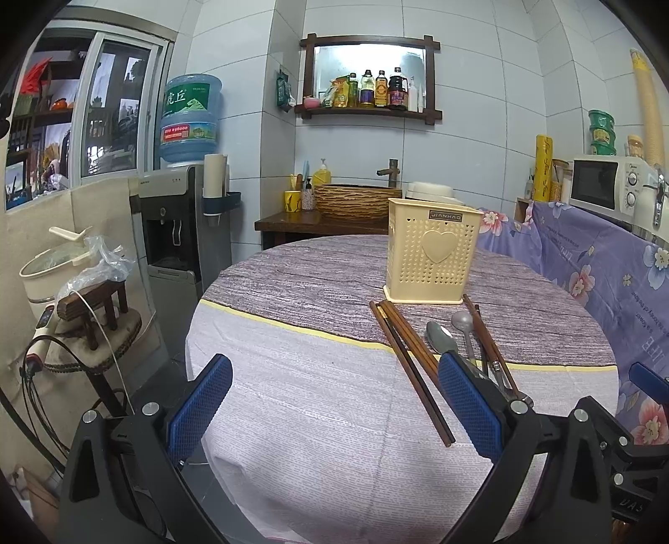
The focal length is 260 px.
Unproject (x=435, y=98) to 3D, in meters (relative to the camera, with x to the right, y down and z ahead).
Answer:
(0.531, -0.966, 1.029)

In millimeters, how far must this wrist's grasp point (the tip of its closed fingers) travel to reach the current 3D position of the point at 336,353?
155

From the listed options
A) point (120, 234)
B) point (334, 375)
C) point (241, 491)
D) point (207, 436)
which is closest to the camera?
point (241, 491)

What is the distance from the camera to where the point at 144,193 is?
2.612ft

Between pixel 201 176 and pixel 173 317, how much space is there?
64.1cm

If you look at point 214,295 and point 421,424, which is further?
point 214,295

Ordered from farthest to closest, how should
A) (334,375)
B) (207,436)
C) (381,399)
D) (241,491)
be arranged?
(334,375), (381,399), (207,436), (241,491)

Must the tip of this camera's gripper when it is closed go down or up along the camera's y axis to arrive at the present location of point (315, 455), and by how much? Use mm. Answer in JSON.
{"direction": "down", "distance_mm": 96}

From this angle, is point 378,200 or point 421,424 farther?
point 378,200

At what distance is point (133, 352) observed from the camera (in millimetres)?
872

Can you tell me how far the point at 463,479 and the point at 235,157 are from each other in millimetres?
1212

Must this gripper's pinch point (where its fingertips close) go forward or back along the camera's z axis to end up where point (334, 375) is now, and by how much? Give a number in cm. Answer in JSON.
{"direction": "forward", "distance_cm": 11.5}

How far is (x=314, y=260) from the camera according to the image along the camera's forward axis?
55.9 centimetres

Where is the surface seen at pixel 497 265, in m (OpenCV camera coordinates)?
(0.421, -0.038, 0.569)

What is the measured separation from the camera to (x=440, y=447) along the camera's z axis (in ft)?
0.531

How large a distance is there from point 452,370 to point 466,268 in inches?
12.68

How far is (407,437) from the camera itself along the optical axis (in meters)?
0.175

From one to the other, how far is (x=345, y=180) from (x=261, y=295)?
1085 millimetres

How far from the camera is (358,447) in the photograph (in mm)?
169

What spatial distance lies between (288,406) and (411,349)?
154mm

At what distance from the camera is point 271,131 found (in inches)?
39.04

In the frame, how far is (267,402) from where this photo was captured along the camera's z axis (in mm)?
209

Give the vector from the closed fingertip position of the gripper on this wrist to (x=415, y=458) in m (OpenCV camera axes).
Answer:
(0.062, 0.102, 0.025)

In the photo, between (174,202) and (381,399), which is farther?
(174,202)

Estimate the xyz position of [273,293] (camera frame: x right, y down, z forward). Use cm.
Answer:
(-9.8, 2.0, 39.8)

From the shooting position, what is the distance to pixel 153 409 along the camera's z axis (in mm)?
59

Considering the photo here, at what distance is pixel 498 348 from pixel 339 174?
4.047ft
